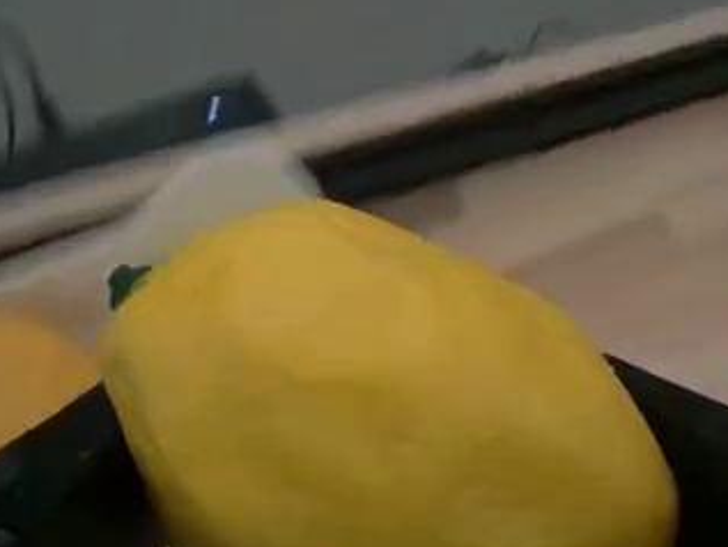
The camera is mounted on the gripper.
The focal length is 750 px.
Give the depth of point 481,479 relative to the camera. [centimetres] 6.6 centimetres
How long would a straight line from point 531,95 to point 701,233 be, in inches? 3.5 inches
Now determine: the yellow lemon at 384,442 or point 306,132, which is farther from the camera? point 306,132
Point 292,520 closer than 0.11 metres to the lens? yes
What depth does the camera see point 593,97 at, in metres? 0.301 metres
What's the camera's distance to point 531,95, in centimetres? 29.4 centimetres
